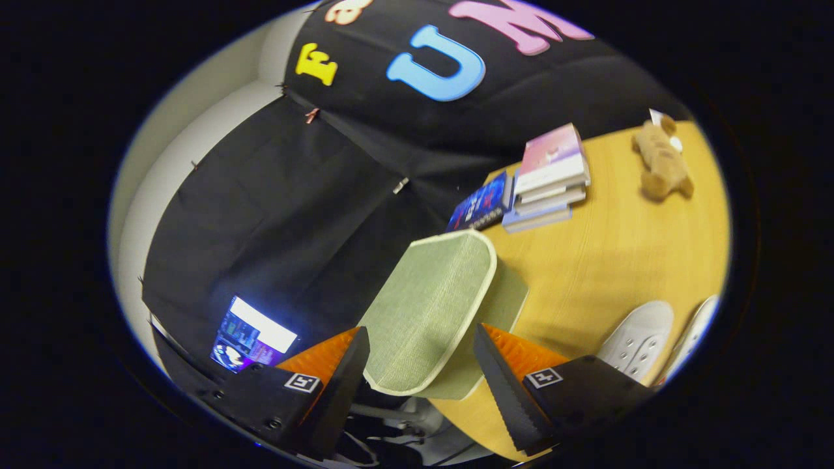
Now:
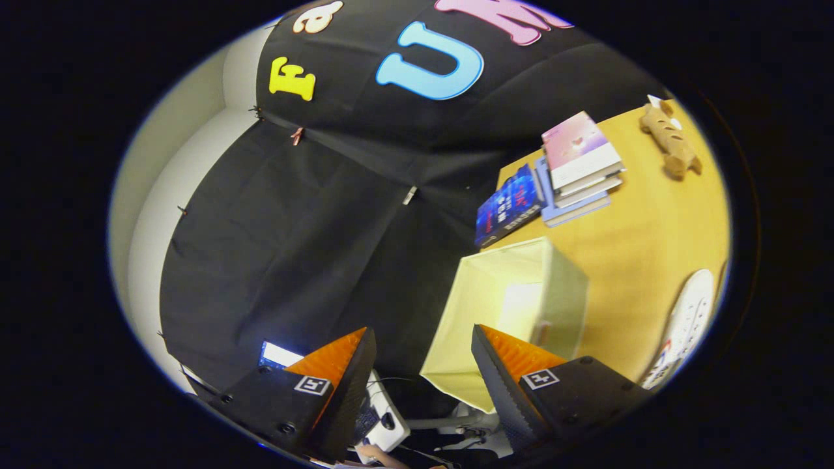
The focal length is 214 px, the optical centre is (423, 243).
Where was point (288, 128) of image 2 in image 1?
[306, 107]
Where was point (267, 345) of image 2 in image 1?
[236, 300]
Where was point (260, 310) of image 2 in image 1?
[240, 267]
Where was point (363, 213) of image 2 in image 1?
[353, 195]
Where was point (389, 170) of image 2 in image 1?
[387, 160]
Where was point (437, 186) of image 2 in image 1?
[428, 181]
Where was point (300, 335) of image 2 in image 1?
[269, 296]
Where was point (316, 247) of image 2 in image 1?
[303, 218]
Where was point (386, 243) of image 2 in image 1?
[367, 225]
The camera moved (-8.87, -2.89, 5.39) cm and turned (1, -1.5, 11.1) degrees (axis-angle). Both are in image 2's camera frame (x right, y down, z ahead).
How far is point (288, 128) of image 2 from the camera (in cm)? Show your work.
Same point in image 1: (306, 107)
Lens distortion: too large to triangulate
Depth ≈ 91.4 cm
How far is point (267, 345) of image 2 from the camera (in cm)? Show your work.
Same point in image 1: (236, 300)
Lens distortion: too large to triangulate
Depth ≈ 54.2 cm
